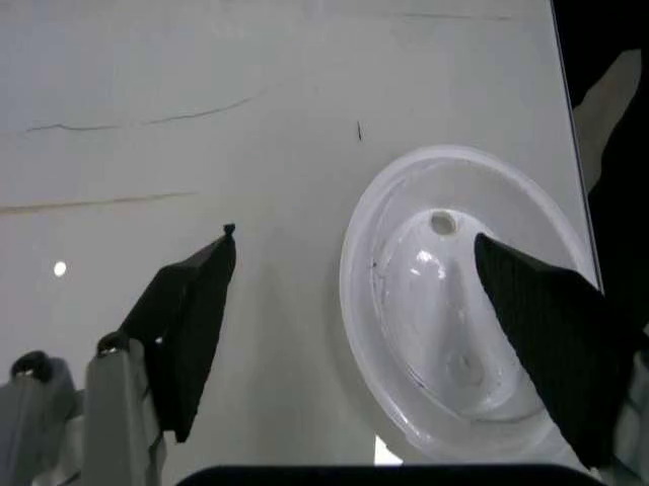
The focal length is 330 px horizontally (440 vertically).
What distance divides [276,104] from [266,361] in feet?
0.328

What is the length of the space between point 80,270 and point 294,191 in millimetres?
95

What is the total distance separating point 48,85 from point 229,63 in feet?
0.318

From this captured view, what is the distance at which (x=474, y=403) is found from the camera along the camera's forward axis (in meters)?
0.121

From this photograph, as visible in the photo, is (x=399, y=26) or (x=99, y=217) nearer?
(x=99, y=217)

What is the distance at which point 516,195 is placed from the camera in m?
0.149

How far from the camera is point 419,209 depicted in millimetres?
148

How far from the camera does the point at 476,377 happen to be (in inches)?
4.87

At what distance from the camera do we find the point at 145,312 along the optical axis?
0.275 ft

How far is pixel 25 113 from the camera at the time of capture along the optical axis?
0.167 metres

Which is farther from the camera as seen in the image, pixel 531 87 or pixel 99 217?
pixel 531 87

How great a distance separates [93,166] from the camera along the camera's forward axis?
156mm

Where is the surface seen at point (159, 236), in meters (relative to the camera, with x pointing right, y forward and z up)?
(-0.072, 0.144, 0.003)

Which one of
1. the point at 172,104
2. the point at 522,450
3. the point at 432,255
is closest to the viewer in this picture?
the point at 522,450

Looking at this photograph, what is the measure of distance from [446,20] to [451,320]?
0.143 metres

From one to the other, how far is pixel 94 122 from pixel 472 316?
193mm

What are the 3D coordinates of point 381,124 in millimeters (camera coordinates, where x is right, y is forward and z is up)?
(30, 168, 47)

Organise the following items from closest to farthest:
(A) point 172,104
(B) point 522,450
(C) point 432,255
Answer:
(B) point 522,450
(C) point 432,255
(A) point 172,104

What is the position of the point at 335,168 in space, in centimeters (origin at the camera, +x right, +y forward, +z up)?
(0.6, 15.8, 2.8)

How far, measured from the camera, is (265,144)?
16.2cm

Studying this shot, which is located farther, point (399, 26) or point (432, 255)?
point (399, 26)

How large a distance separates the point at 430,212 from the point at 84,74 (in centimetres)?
19.1

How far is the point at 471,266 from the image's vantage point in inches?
5.48
